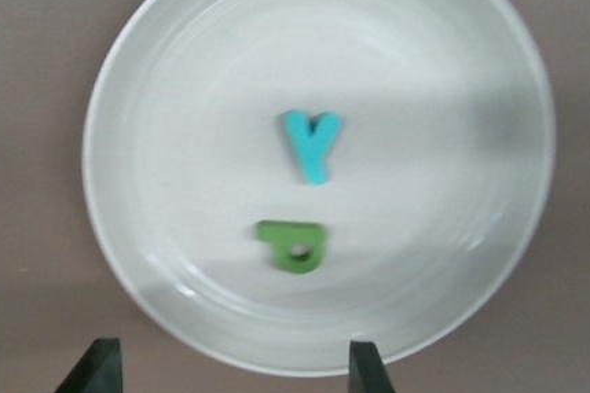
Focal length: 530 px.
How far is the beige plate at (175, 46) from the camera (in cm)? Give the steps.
Physical size ≈ 19.8 cm
Opposite edges: (86, 205), (549, 89)
Size in the image = √((549 - 86)² + (205 - 89)²) = 477 px
Depth = focal length · physical size / size in the image = 530 · 19.8 / 477 = 22.0 cm
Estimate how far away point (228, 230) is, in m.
0.250
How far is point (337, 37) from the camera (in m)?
0.229
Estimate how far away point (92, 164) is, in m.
0.217
